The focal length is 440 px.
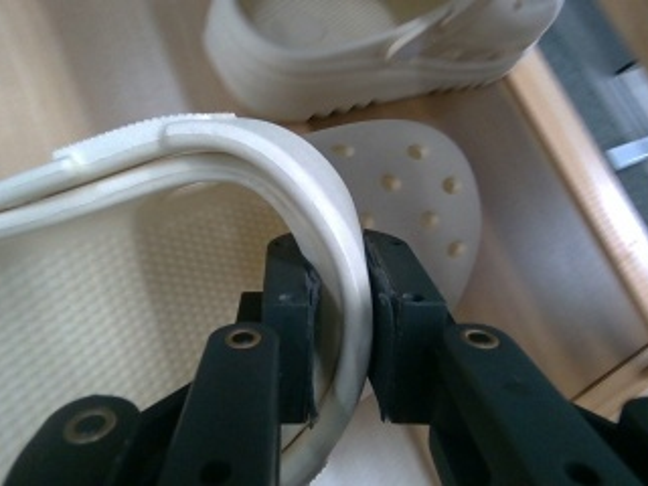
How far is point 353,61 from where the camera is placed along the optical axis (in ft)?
0.779

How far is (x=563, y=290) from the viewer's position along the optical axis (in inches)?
12.19

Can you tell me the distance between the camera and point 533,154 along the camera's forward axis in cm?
34.0

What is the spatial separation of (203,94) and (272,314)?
22.4cm

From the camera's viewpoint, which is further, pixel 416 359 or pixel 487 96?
pixel 487 96

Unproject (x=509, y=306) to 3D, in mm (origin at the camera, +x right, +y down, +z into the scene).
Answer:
(118, 41, 290)

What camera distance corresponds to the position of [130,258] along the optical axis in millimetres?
137

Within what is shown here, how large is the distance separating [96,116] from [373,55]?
0.514ft

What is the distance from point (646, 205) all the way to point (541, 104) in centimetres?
116.9

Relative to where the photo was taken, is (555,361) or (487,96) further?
(487,96)

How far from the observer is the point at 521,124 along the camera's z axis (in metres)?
0.346

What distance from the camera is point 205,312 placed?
15.0 centimetres

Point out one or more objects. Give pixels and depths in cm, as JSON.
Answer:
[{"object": "clog", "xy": [314, 191], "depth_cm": 8.9}]

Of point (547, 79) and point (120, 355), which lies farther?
point (547, 79)

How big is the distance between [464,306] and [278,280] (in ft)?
0.712

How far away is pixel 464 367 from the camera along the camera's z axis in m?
0.066

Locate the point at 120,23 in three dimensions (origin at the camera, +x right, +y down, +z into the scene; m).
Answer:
(-0.124, -0.134, 0.258)

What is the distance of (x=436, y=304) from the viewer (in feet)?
0.258
